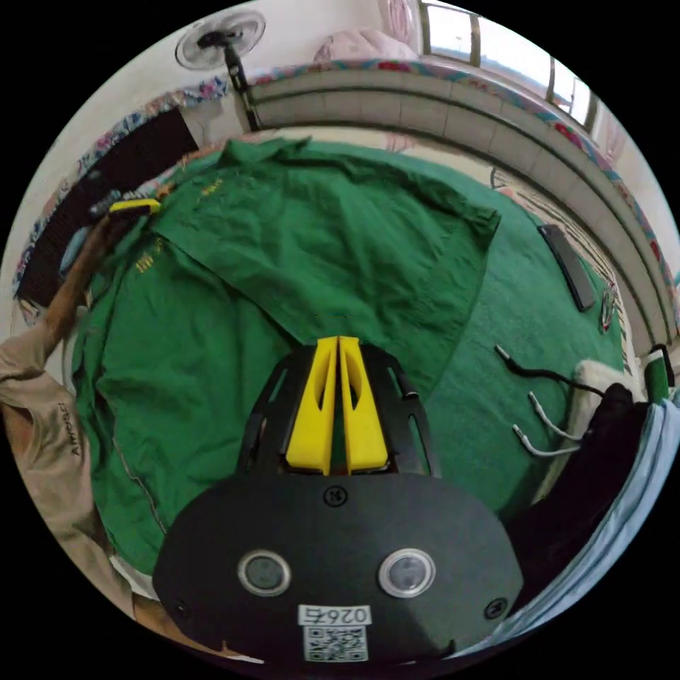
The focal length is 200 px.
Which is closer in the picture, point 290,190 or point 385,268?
point 385,268

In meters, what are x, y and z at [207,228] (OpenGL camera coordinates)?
(-0.248, 0.215, -0.282)

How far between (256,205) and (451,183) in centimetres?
37.5

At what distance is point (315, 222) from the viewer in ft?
0.816

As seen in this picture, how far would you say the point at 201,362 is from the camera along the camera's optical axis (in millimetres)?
204

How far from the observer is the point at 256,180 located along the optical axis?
32.7 centimetres

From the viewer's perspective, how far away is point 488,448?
0.160 meters

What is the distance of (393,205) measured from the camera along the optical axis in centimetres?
25.6

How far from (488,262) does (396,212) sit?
153 mm

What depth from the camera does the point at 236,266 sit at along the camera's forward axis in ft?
0.742

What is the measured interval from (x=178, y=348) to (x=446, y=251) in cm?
37.6

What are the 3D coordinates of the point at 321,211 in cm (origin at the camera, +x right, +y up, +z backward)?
(-2.8, 19.5, -25.3)

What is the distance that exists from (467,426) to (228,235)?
421 millimetres

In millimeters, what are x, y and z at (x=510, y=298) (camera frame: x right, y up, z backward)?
(228, 62, -204)

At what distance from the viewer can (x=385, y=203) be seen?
0.259 metres

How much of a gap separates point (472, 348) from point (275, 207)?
0.360m

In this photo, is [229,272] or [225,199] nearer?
[229,272]

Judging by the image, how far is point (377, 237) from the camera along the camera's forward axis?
8.74 inches

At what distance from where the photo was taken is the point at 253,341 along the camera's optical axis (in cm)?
19.9

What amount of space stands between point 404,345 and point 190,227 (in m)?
0.442
